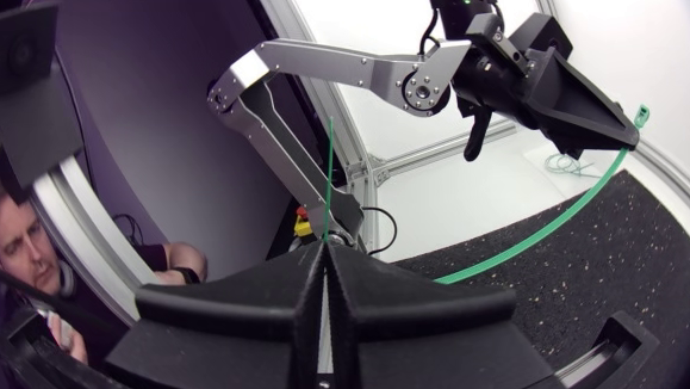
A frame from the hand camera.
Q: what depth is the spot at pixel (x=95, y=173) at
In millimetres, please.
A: 839
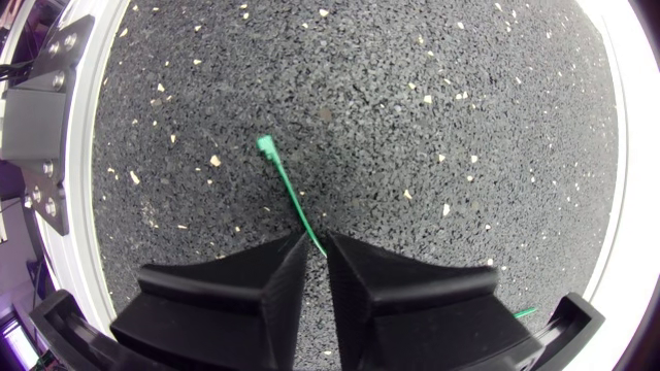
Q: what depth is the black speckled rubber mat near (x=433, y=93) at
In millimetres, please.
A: 107
